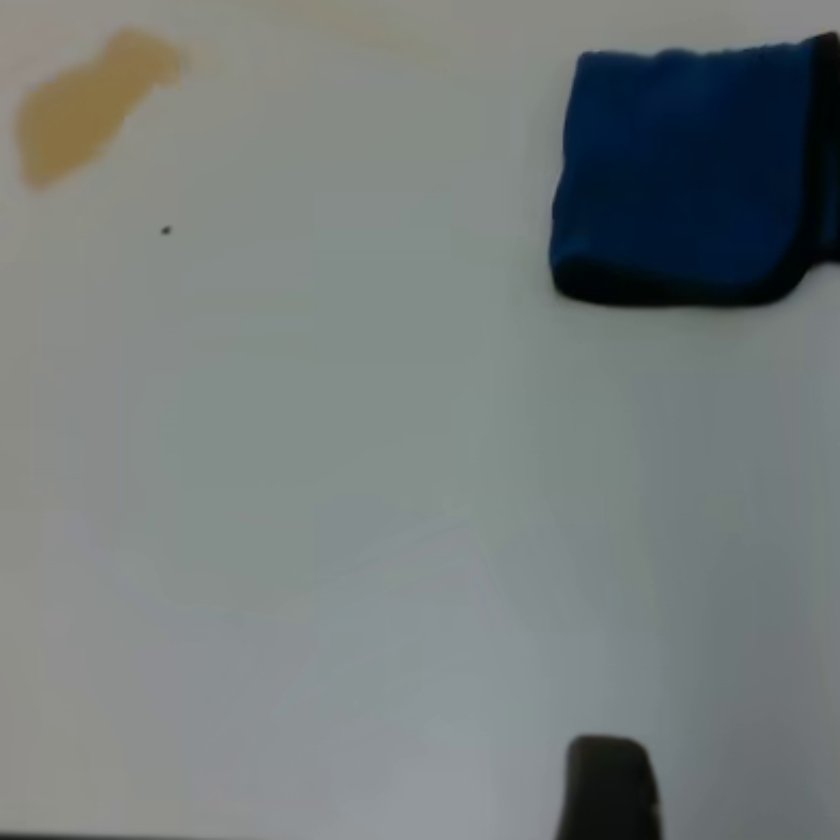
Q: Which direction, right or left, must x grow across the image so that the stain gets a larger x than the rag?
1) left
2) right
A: 1) left
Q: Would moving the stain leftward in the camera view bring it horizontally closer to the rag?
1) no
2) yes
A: 1) no
